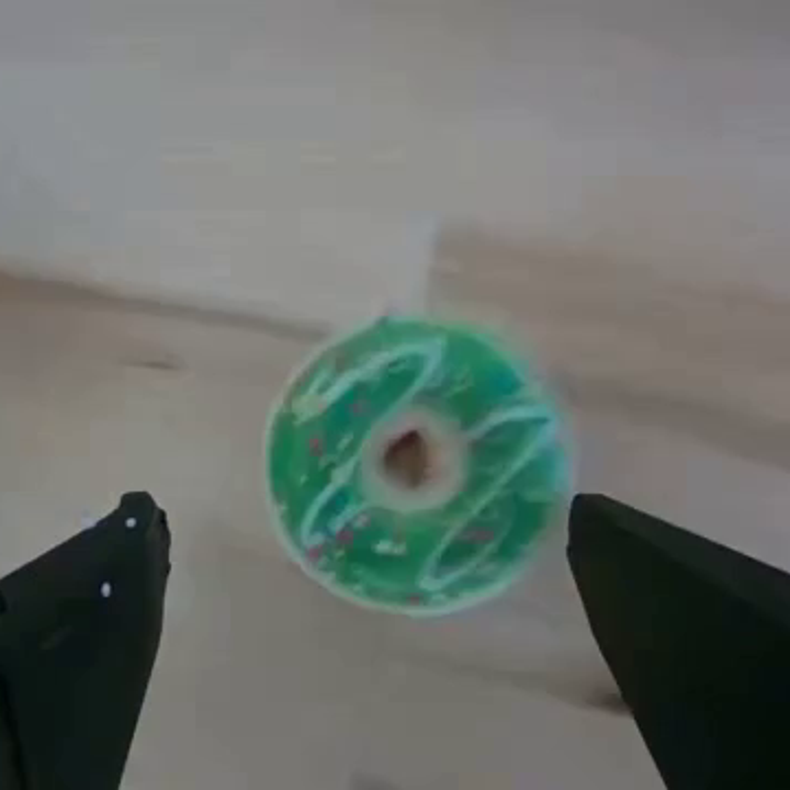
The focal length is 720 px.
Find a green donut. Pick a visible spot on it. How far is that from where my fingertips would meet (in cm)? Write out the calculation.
Where the fingertips would meet: at (371, 522), depth ~ 10.9 cm
Green donut: at (420, 483), depth ~ 11.3 cm
Forward = object depth - fingertip depth = 11.3 - 10.9 = 0.4 cm
Right of the fingertips ~ 0.8 cm
Down from the fingertips ~ -0.5 cm
Straight-line distance = sqrt(forward**2 + right**2 + down**2) = sqrt(0.4**2 + 0.8**2 + (-0.5)**2) = 1.0 cm
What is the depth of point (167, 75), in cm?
14.5
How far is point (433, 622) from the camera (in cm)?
12.6
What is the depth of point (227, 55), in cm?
14.3
